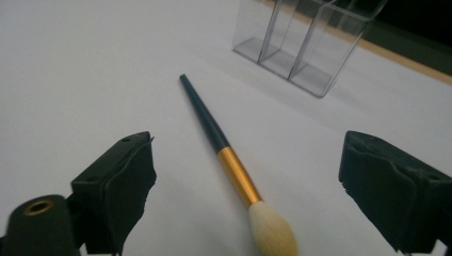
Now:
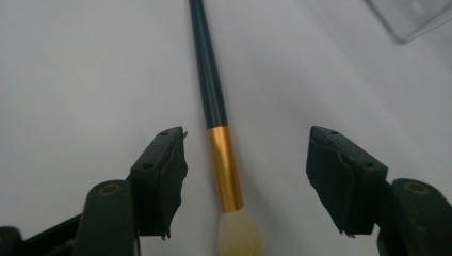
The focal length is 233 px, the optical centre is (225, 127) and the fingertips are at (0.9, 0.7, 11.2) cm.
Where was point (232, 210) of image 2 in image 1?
[257, 201]
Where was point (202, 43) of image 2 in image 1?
[199, 106]
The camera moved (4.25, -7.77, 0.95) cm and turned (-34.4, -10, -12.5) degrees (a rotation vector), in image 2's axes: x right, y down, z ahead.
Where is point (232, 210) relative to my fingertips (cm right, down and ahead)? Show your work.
Same point in image 1: (257, 201)
Lens distortion: small
With the camera's turn undone = (257, 201) rotated by (34.4, 10, 12.5) degrees = (298, 68)
Disparity in y = 68 - 210 = -142 px
Pixels from centre = 68 - 127 = -59 px
Depth = (focal length × move down - pixels from centre × move ahead) / disparity = (233 × (-7.77) - (-59) × 0.95) / (-142) = (-1810.41 - (-56.05)) / (-142) = -1754.36 / (-142) = 12.4 cm
Right of the camera = (x - centre x) × depth / focal length = (232 - 225) × 12.4 / 233 = 0.4 cm
Down from the camera = (y - centre y) × depth / focal length = (210 - 127) × 12.4 / 233 = 4.4 cm
Offset = (right, down, depth) - fingertips = (0.4, 4.4, 12.4) - (0.9, 0.7, 11.2) = (-0.5, 3.7, 1.2) cm
Between the fingers? no
